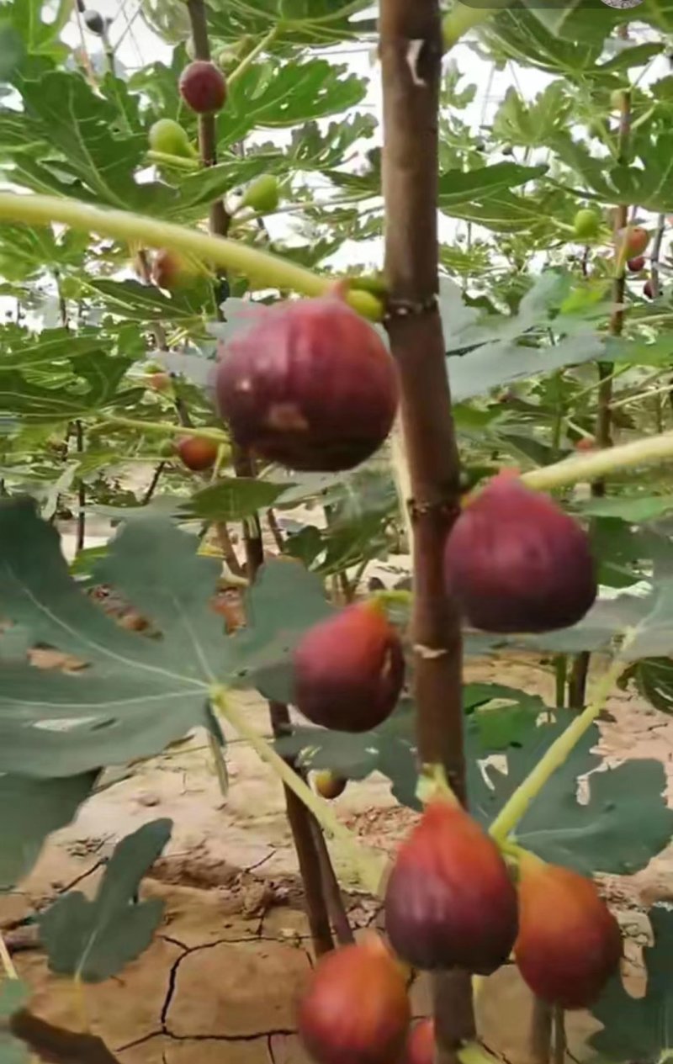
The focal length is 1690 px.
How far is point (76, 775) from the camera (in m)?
0.606
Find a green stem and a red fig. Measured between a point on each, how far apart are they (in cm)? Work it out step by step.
Green stem: pixel (304, 794), depth ≈ 60.6 cm
Red fig: pixel (310, 385), depth ≈ 43.9 cm
Difference across the image ≈ 13.2 cm
Depth difference = 60.6 - 43.9 = 16.7 cm
Straight-line distance = sqrt(difference across the image^2 + depth difference^2) = sqrt(13.2^2 + 16.7^2) = 21.3 cm
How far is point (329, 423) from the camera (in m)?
0.441
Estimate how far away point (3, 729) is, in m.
0.619
